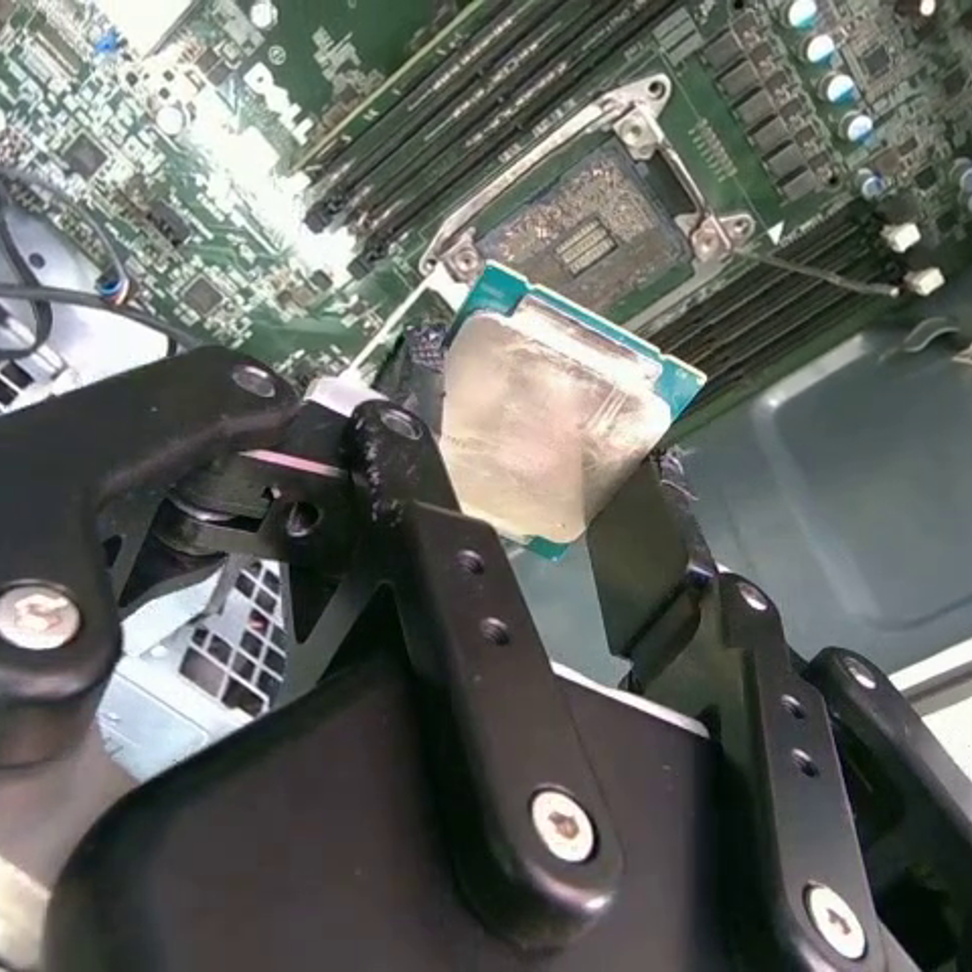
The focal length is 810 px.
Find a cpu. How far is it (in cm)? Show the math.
Position in the image: (547, 430)
Edge pixels: (443, 366), (632, 469)
Size in the image = sqrt((632 - 443)^2 + (469 - 366)^2) = 215 px
Physical size: about 4.0 cm
Distance = focal length * physical size / size in the image = 810 * 4.0 / 215 = 15.1 cm
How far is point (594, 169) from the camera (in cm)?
26.6
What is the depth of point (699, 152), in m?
0.27
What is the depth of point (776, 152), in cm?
26.1
